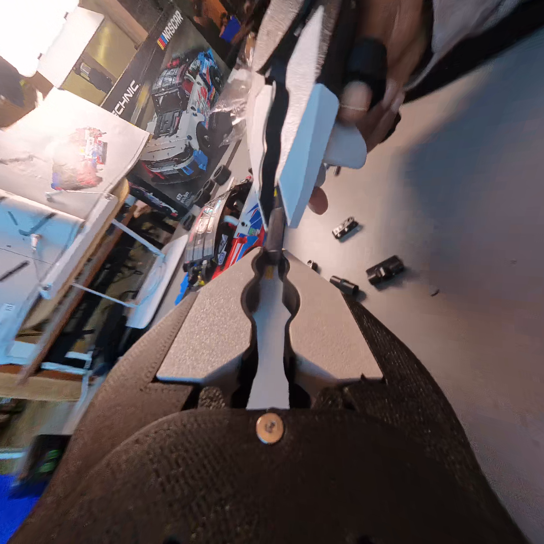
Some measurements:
<question>Checking: how far is the table at (441, 235) from my camera right now, in cm?</question>
<answer>15.2cm</answer>
<question>What is the distance between the camera and point (508, 21), in cm?</question>
<answer>15.8cm</answer>
<question>Say the depth of the stand at (85, 238). (Unit: cm)</question>
<answer>40.3cm</answer>
<question>Which is nearer in depth, point (92, 27) or point (340, 135)?</question>
<answer>point (340, 135)</answer>
<question>Is it point (54, 59) or point (412, 220) that's closer to the camera?</question>
<answer>point (412, 220)</answer>
